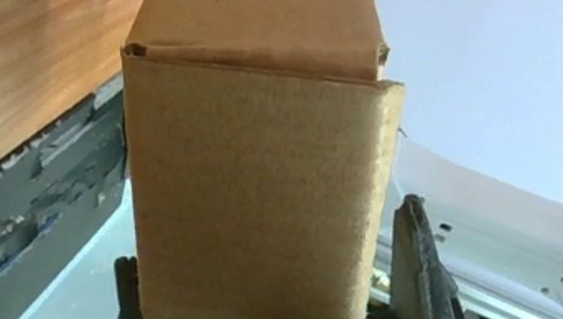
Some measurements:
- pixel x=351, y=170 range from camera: 8 centimeters
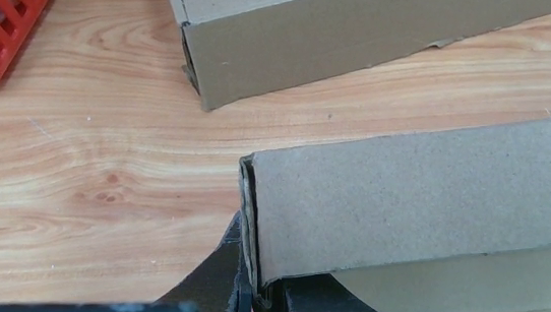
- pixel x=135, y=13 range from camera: 28 centimeters
